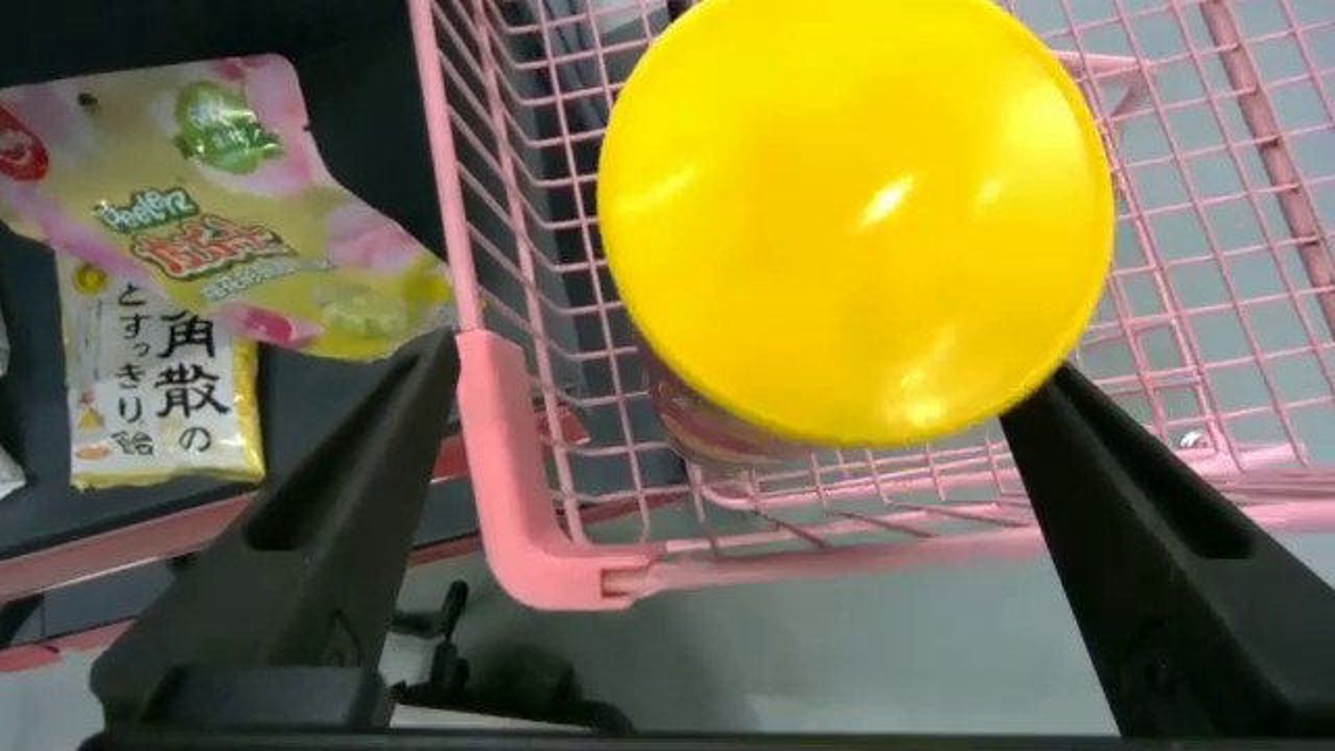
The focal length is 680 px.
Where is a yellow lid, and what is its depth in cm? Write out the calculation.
Location: (856, 184)
Endpoints: (601, 223), (1112, 223)
Span in the image = 1112 - 601 = 511 px
Real span ≈ 6.4 cm
Depth = focal length × real span / span in the image = 680 × 6.4 / 511 = 8.5 cm
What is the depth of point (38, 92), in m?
0.258
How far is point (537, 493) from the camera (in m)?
0.189
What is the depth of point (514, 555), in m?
0.173
